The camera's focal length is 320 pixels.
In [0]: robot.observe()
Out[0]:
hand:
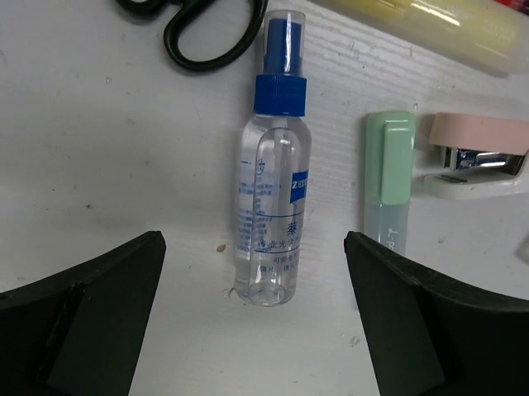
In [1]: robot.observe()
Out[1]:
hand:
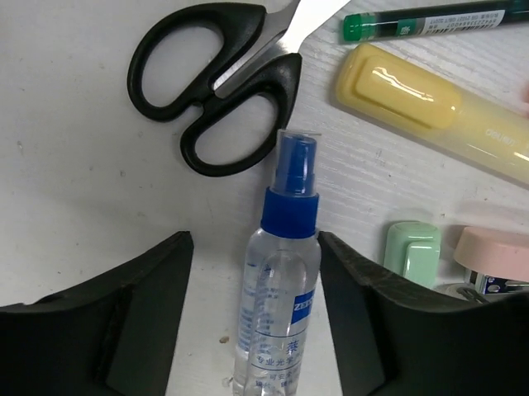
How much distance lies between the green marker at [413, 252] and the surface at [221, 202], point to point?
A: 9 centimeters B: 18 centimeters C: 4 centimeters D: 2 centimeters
A
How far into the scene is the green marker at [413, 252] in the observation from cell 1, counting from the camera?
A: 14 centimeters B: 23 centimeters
A
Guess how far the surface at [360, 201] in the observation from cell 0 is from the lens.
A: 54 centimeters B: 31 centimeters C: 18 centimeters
C
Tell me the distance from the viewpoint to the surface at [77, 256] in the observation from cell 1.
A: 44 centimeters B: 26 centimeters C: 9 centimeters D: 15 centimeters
D
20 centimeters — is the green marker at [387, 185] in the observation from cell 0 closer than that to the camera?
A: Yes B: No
A
